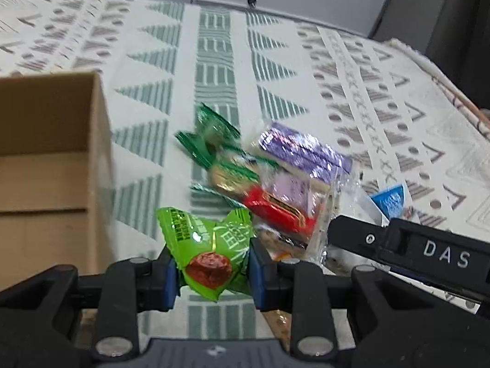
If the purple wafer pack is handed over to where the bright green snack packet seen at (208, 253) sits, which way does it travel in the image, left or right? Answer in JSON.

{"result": "left"}

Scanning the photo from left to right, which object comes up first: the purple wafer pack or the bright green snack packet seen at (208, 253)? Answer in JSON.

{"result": "the bright green snack packet"}

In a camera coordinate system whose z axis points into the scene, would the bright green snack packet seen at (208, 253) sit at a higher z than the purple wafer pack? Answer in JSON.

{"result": "no"}

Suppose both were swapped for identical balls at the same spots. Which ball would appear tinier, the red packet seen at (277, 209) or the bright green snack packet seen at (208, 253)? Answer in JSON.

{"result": "the red packet"}

